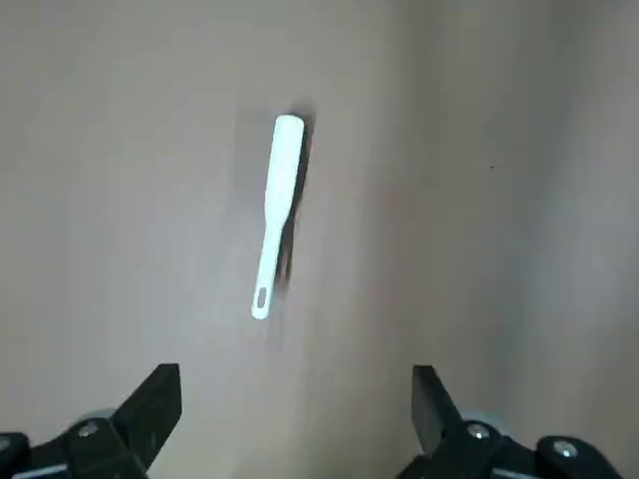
camera range to the surface at (594, 456) (cm):
8.5
distance between the surface at (49, 169) and the surface at (599, 214) (cm):
82.0
camera-to-surface at (367, 426) distance (cm):
63.4
distance from the surface at (367, 426) to the surface at (594, 456) (cm):
60.6
camera depth of the surface at (599, 214) (cm):
58.7
viewer distance to the surface at (226, 453) (cm):
63.9
viewer distance to the surface at (49, 148) (cm):
57.0
depth at the surface at (49, 169) (cm):
57.5
